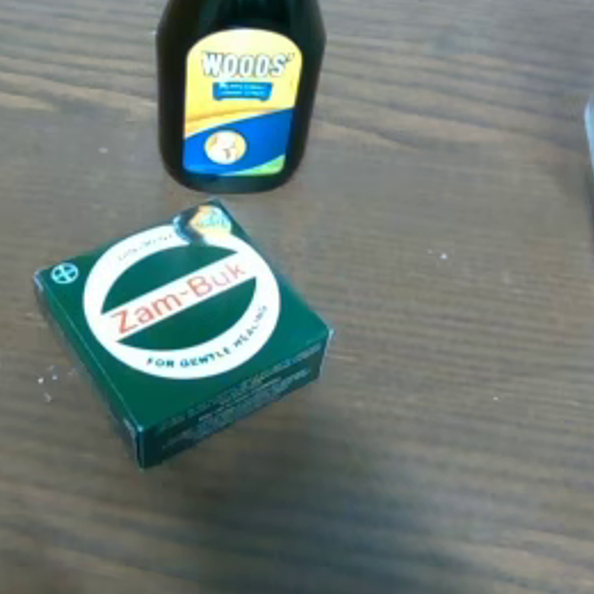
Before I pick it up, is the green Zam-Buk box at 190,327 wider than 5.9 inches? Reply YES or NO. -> NO.
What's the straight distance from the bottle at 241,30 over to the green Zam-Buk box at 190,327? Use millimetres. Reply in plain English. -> Taking depth into account, the bottle at 241,30 and the green Zam-Buk box at 190,327 are 91 millimetres apart.
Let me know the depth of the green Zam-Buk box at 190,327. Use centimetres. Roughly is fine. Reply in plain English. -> From the viewpoint of this photo, the green Zam-Buk box at 190,327 is 21 centimetres away.
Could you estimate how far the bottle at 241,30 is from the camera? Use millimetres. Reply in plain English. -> The distance between the lens and the bottle at 241,30 is 219 millimetres.
